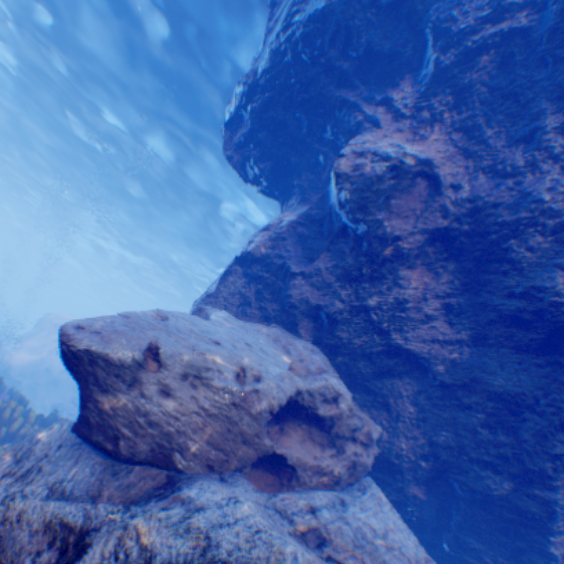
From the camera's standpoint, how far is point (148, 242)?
3060 centimetres

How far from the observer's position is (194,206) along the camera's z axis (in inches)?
869

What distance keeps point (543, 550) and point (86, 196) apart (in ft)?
95.5

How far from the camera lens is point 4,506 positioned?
125 inches

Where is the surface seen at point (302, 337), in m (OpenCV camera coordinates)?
(0.27, 0.87, 6.71)

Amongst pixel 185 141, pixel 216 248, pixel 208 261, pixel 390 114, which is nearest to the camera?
pixel 390 114

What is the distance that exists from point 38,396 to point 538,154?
20.9 m

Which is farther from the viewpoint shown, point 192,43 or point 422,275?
point 192,43

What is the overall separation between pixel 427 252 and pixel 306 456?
305cm

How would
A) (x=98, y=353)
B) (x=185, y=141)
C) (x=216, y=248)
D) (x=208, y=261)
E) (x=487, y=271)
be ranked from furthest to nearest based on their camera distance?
(x=208, y=261)
(x=216, y=248)
(x=185, y=141)
(x=487, y=271)
(x=98, y=353)

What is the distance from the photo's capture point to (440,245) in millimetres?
6052

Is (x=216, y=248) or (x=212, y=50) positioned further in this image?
(x=216, y=248)

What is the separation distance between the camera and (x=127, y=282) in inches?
1825

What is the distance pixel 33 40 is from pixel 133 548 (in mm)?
18736

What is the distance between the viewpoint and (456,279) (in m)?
6.12

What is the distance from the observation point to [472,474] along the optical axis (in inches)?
236

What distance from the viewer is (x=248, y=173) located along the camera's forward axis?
8.33m

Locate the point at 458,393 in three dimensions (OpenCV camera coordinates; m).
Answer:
(2.28, 1.49, 6.05)

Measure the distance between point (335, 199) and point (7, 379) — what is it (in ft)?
65.0

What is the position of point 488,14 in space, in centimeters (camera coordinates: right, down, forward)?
(240, -315, 591)

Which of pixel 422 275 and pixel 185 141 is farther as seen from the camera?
pixel 185 141

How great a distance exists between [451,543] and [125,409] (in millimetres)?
5283

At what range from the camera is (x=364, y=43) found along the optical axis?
21.9 ft
